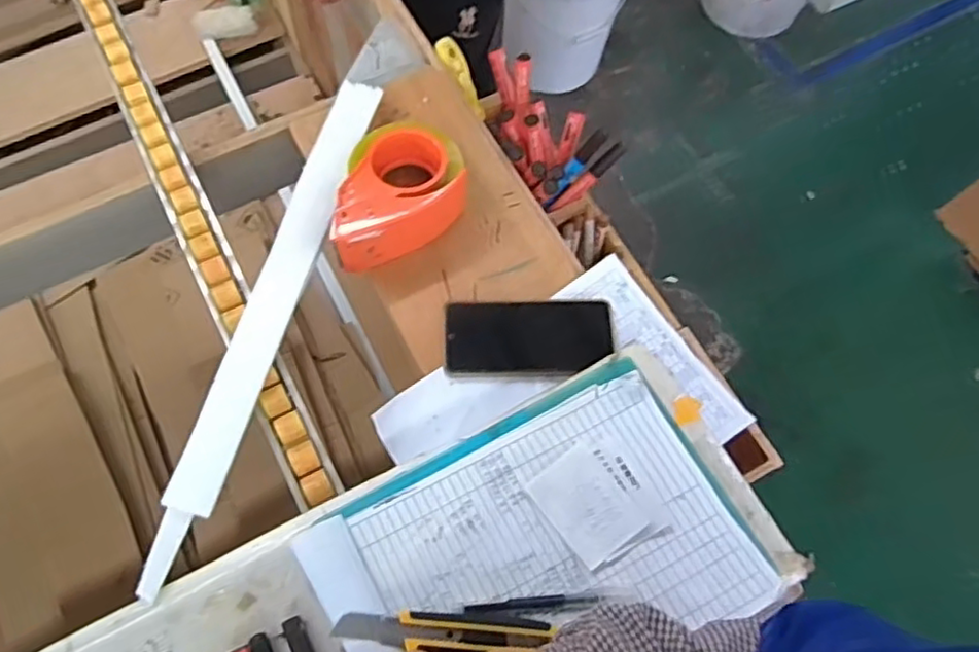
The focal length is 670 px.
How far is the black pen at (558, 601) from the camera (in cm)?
53.2
